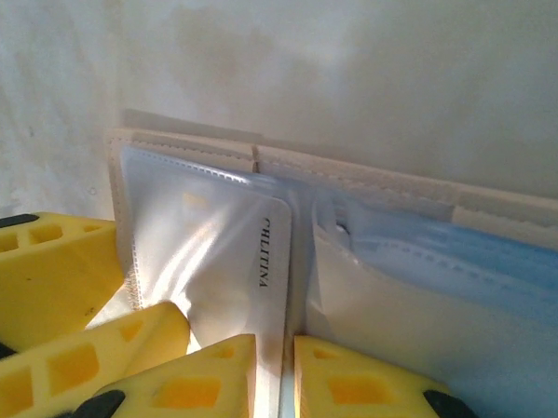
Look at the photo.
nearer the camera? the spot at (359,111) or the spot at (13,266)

That would be the spot at (359,111).

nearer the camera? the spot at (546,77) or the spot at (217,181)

That would be the spot at (546,77).

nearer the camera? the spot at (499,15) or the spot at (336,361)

That would be the spot at (499,15).

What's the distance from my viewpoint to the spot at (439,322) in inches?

It's 2.6 inches away.

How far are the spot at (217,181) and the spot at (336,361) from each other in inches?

Looks like 2.0 inches.

